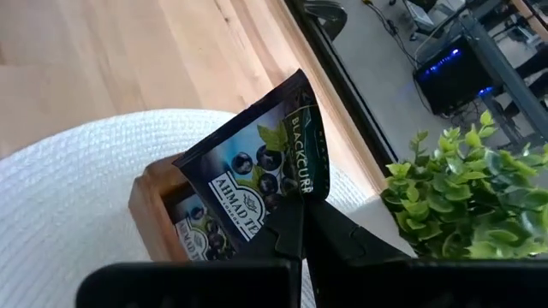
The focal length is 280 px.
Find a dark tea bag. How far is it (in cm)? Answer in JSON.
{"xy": [259, 162], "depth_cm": 11.0}
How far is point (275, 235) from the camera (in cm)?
6.9
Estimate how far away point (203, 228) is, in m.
0.14
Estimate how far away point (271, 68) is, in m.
0.31
